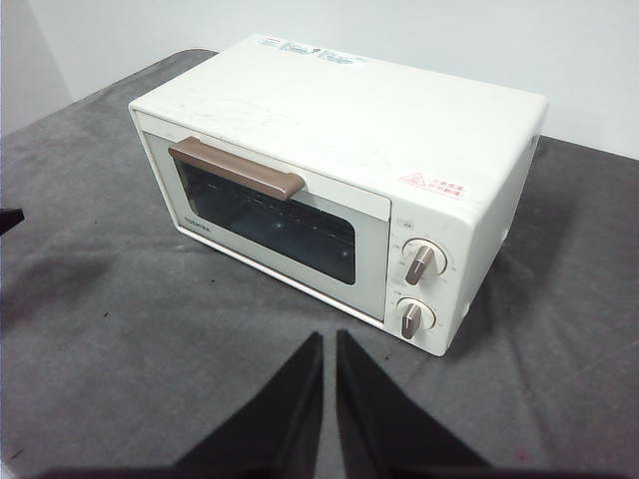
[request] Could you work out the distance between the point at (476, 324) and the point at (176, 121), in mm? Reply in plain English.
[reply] Straight-line distance, the point at (476, 324) to the point at (176, 121): 376 mm.
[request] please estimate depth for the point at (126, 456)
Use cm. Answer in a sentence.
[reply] The camera sees the point at (126, 456) at a depth of 40.7 cm.
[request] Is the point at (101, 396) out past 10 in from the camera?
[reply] Yes
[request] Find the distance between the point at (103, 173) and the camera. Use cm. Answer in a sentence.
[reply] Looking through the camera, the point at (103, 173) is about 72.3 cm away.
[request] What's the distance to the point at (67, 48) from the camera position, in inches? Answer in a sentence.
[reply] From where the picture was taken, the point at (67, 48) is about 50.0 in away.
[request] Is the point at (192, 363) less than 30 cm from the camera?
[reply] No
